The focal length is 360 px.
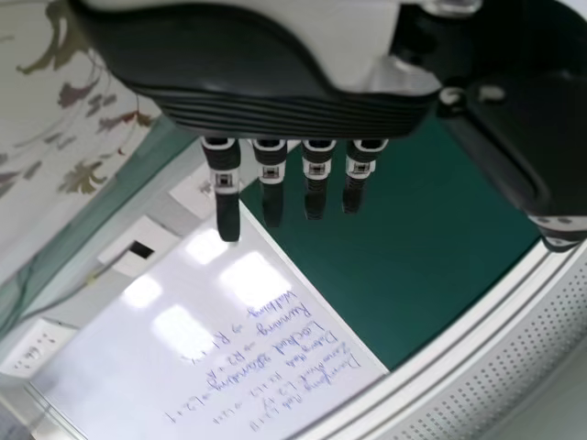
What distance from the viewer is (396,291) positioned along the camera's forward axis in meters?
0.644

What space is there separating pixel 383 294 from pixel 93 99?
583mm

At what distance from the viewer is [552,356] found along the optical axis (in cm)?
71.1

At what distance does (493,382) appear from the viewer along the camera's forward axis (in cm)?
69.1

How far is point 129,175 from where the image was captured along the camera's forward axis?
461 mm

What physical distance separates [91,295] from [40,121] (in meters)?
0.474

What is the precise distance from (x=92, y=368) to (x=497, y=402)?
922mm

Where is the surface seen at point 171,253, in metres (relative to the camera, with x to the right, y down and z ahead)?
(-0.226, 0.079, 0.592)

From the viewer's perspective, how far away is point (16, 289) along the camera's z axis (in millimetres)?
450

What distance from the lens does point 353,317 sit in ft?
2.102

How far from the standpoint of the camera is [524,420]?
0.699 m

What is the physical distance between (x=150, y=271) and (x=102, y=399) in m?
0.327

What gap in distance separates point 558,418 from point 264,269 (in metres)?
0.824

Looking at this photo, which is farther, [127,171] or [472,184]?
[472,184]

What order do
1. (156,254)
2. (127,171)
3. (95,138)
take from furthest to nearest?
(156,254), (127,171), (95,138)

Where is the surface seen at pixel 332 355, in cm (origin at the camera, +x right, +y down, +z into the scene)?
(5.9, 28.1, 64.2)

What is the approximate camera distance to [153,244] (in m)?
0.545

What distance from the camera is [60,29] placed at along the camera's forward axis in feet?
0.379

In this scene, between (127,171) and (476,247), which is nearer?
(127,171)

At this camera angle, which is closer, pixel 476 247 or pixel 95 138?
pixel 95 138

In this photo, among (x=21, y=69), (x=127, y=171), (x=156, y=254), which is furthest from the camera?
(x=156, y=254)

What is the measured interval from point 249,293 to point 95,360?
0.353 meters

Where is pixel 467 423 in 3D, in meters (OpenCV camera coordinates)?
(0.401, 0.522, 0.700)
